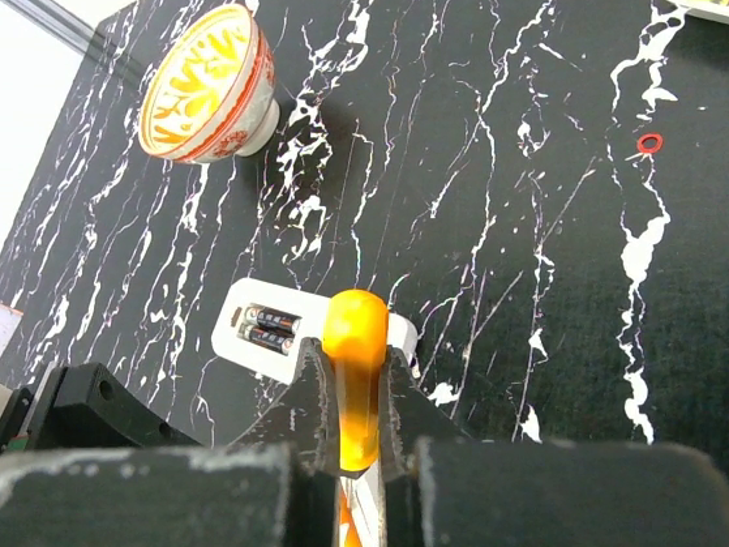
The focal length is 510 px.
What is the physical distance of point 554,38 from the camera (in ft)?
0.837

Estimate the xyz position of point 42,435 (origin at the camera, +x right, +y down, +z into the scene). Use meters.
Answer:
(-0.106, 0.053, 0.167)

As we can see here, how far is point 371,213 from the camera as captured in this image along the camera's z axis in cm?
28.7

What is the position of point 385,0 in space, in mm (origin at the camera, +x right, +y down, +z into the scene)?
(14, -184, 349)

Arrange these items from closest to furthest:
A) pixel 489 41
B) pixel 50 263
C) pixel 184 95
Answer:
pixel 489 41 → pixel 184 95 → pixel 50 263

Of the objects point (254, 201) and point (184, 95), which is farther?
point (184, 95)

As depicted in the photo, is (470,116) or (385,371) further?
(470,116)

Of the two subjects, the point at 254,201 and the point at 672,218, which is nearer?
the point at 672,218

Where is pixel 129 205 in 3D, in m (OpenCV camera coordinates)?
(-0.214, -0.062, 0.470)

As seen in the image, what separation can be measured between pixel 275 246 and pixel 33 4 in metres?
0.621

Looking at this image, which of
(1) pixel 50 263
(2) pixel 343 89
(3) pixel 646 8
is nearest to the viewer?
(3) pixel 646 8

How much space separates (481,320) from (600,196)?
72 mm

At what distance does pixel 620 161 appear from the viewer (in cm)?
21.3

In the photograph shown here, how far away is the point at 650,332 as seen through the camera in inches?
7.20

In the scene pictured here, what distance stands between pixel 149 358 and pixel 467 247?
9.81 inches

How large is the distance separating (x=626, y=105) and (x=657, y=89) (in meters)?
0.013

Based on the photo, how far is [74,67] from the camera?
73.0cm

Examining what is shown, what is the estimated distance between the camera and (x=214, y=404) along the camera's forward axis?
308mm

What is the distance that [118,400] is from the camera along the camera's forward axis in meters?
0.191

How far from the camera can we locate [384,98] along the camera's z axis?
0.315 m

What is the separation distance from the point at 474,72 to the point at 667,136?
111 millimetres

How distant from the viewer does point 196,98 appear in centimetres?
39.3

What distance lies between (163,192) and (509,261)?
1.061 ft
